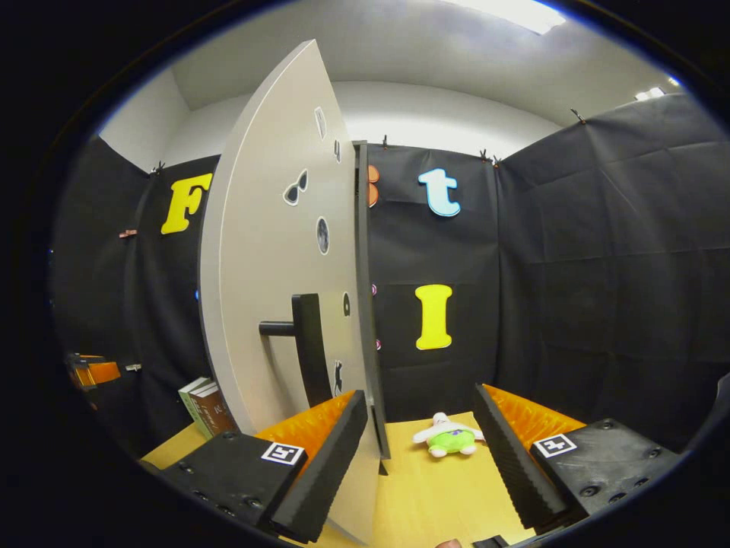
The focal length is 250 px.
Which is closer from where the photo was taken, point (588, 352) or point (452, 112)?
point (588, 352)

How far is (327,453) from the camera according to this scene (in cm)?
7.7

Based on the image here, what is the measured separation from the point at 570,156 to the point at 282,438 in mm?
1021

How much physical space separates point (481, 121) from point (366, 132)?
649 millimetres

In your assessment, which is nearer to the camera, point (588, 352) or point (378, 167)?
point (588, 352)

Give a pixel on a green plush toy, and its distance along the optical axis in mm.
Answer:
(450, 438), 447 mm

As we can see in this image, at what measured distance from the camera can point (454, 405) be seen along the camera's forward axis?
89.4cm

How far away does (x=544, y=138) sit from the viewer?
620 millimetres

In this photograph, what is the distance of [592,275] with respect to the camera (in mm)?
507

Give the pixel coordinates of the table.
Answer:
(423, 495)

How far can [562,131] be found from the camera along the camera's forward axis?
523mm

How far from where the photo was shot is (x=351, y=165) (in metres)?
0.428

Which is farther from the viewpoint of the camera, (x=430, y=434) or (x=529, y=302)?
(x=529, y=302)

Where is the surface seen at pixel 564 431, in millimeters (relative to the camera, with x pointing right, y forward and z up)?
(79, 55, -77)

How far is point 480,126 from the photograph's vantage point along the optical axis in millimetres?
973

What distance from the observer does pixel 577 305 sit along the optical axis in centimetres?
56.5

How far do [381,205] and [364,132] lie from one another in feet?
1.501

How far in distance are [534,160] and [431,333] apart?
91.4cm

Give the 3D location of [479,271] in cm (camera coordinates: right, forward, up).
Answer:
(45.9, 90.6, 1.4)
